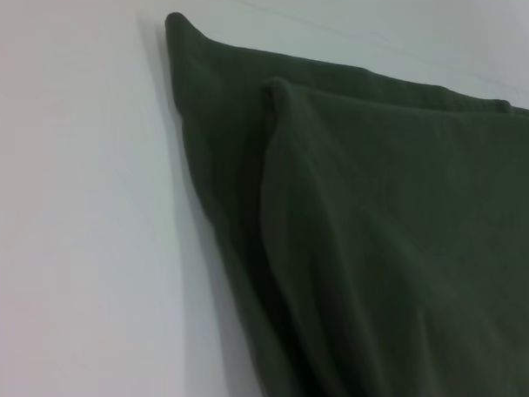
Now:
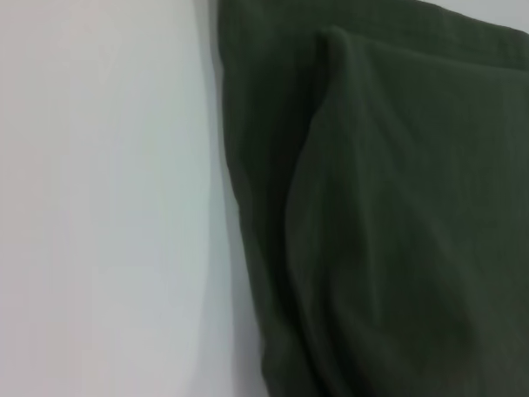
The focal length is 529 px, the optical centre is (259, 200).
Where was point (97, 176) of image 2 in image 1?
out of view
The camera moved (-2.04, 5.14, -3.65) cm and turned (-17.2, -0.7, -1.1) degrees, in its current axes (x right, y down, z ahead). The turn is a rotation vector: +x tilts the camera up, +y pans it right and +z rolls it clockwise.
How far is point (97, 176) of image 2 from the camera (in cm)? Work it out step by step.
In image 1: out of view, so can't triangulate
Depth ~ 19.4 cm
